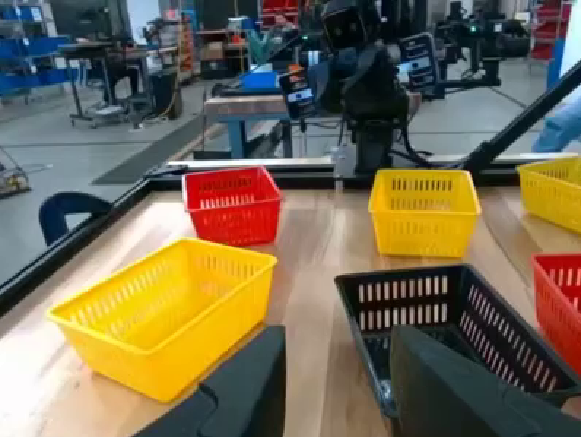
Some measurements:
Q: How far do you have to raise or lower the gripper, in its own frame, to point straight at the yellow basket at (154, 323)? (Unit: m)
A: 0.138 down
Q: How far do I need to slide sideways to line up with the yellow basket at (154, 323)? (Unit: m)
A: 0.145 to the left
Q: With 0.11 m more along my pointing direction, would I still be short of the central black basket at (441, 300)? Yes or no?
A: Yes.
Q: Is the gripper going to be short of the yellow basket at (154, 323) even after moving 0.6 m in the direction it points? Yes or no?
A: No.
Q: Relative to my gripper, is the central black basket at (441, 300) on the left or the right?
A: right
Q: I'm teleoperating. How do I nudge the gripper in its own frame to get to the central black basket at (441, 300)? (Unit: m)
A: 0.106 to the right, 0.105 down and 0.266 forward
